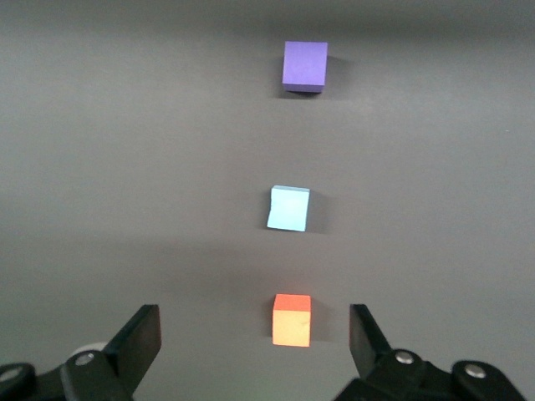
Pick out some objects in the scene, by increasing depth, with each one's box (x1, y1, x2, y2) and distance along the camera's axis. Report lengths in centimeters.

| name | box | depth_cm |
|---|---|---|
| purple cube | [283, 42, 328, 93] | 46.6 |
| light blue cube | [268, 185, 310, 231] | 51.4 |
| orange cube | [273, 294, 311, 347] | 52.4 |

